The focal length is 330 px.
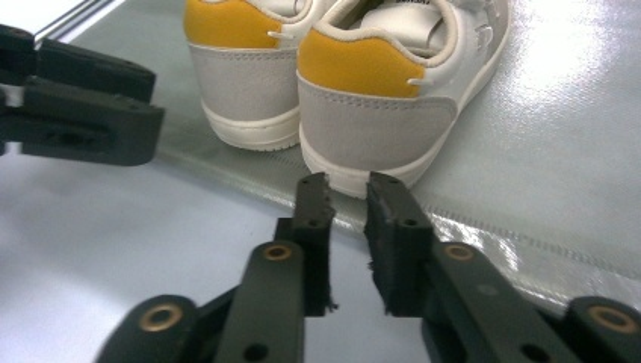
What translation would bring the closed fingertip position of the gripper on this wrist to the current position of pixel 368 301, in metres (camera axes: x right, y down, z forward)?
(0.009, 0.039, 0.011)

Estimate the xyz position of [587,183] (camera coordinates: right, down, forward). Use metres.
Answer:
(0.110, 0.001, 0.135)

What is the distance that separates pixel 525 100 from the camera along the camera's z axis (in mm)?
163

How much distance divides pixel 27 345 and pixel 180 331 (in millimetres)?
131

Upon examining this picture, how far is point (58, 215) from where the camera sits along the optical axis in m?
0.165

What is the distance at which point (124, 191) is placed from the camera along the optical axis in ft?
0.552

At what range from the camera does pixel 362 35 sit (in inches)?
3.90

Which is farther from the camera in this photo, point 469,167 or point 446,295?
point 469,167

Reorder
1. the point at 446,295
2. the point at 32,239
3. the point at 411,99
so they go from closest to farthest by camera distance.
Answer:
the point at 446,295, the point at 411,99, the point at 32,239

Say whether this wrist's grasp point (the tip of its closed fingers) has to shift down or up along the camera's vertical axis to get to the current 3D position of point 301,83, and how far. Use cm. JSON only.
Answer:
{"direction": "up", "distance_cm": 4.2}

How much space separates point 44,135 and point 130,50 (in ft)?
0.498

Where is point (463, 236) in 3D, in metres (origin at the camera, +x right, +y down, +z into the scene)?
(0.057, 0.022, 0.129)

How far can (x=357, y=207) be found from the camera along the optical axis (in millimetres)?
134

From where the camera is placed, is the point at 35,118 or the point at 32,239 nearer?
the point at 35,118

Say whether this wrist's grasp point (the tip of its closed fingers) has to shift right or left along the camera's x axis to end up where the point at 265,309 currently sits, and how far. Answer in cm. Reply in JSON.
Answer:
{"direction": "left", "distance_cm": 1.8}

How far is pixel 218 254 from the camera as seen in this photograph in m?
0.141

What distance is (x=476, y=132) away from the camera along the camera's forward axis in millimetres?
156

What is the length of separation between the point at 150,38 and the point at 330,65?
0.202 metres

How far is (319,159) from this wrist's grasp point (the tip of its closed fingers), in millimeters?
19

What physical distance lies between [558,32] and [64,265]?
284mm

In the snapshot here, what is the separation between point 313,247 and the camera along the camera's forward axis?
71 millimetres

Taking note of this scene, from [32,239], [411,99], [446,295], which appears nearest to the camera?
[446,295]

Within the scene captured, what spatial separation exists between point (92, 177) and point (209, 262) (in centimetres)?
9.2

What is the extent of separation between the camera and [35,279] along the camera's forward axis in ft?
0.482

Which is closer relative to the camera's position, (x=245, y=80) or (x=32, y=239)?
(x=245, y=80)

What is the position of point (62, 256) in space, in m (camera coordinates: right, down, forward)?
(-0.120, 0.035, 0.152)

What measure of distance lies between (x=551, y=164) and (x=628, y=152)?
32 millimetres
